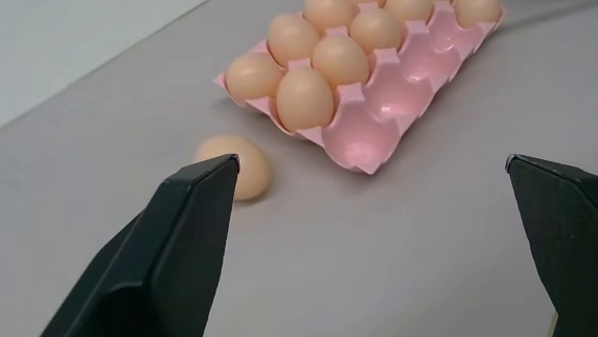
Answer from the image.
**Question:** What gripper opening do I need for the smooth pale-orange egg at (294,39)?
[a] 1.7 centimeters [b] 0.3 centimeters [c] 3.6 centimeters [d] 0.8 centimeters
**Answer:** [c] 3.6 centimeters

